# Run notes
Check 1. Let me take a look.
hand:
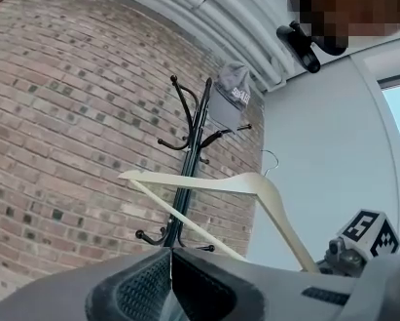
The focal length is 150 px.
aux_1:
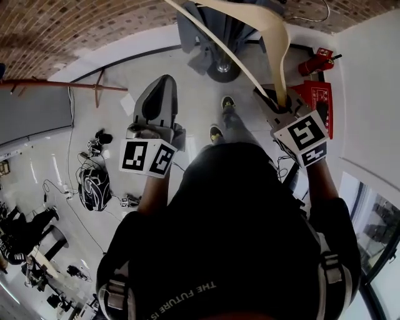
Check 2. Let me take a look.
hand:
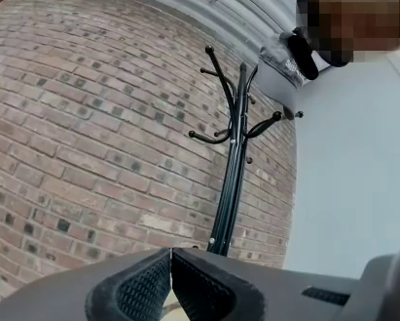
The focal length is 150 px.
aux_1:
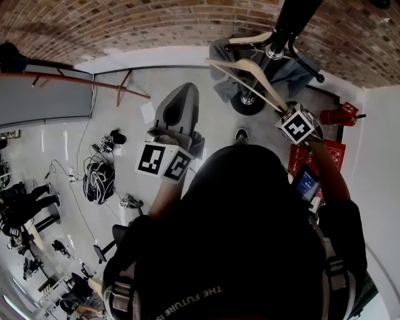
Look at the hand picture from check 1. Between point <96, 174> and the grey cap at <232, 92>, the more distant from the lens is point <96, 174>.
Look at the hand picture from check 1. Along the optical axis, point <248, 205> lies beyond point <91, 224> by 71.3 cm.
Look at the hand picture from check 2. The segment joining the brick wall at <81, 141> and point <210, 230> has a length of 65.0 cm.
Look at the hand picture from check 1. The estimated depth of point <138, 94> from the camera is 72.1 cm.
